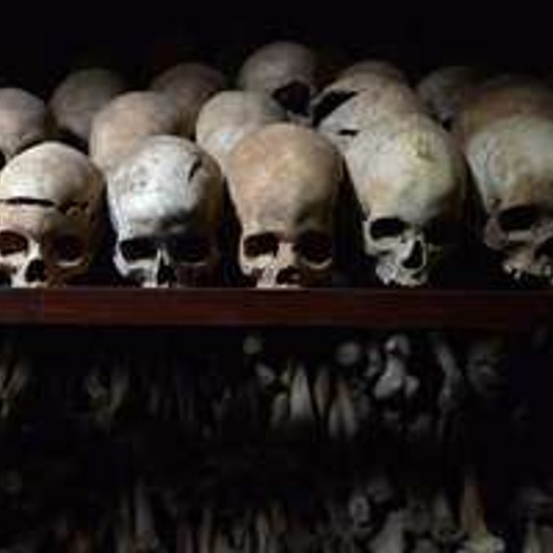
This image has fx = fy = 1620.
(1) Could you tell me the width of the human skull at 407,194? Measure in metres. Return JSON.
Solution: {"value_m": 0.11}
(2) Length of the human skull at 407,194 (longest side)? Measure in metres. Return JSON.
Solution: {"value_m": 0.18}
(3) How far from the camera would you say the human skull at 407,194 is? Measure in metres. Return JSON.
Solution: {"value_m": 1.69}
